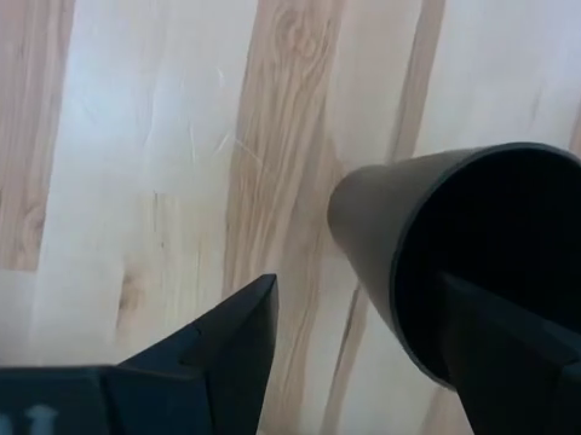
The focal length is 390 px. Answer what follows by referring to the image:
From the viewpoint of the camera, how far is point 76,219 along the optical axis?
215 mm

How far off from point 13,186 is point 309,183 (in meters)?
0.154

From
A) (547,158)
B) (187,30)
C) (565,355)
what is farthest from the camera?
(187,30)

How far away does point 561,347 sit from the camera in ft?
0.197

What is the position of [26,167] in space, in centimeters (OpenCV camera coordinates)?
(-13.5, -2.6, 20.8)

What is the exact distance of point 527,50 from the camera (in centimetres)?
22.9

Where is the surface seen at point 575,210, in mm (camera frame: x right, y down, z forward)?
(95, -2, 123)

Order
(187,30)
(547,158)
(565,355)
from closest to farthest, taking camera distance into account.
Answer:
1. (565,355)
2. (547,158)
3. (187,30)

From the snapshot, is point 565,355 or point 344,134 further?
point 344,134

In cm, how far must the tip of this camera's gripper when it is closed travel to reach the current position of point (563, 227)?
8.3

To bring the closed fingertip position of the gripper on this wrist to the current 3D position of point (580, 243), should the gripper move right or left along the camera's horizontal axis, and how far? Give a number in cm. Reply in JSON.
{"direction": "right", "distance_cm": 8.1}

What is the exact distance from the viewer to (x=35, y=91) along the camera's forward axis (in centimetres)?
20.3

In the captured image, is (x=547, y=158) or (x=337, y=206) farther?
(x=337, y=206)

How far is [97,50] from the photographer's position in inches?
8.00

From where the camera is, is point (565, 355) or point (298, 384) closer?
point (565, 355)

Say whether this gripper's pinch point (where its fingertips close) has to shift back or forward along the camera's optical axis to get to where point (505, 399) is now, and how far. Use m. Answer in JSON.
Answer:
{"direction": "back", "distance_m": 0.040}

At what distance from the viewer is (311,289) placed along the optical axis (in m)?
0.237

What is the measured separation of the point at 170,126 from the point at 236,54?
0.052 m

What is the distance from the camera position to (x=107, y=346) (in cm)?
22.8

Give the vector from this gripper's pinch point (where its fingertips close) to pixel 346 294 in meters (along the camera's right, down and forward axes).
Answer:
(0.018, 0.027, 0.131)

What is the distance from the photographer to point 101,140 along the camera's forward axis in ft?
0.690

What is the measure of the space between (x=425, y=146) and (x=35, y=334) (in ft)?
0.805

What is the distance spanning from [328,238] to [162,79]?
125 mm

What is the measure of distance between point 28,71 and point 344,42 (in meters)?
0.162

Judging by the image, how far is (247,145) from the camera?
0.720 feet

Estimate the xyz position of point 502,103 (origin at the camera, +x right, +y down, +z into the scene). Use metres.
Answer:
(0.131, -0.070, 0.233)

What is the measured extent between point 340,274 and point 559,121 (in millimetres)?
172
